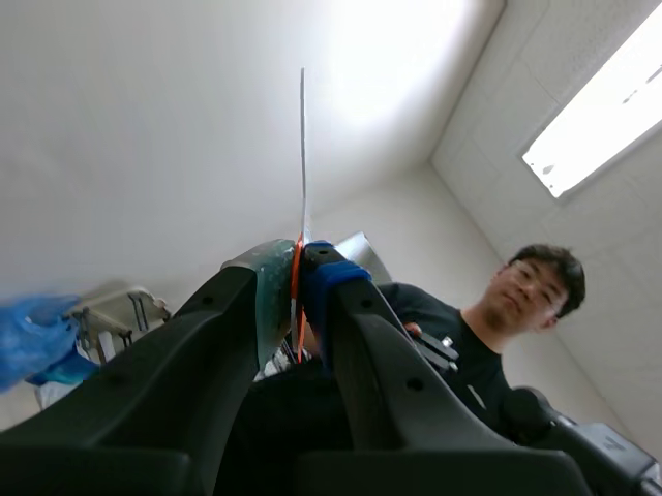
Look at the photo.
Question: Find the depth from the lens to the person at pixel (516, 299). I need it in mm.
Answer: Depth: 892 mm.

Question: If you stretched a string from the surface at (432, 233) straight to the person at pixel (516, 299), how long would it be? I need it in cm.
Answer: approx 175.1 cm

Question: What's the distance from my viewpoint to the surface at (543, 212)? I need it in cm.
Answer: 201.5 cm, roughly.

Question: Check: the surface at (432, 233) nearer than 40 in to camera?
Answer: nope

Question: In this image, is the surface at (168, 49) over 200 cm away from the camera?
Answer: nope

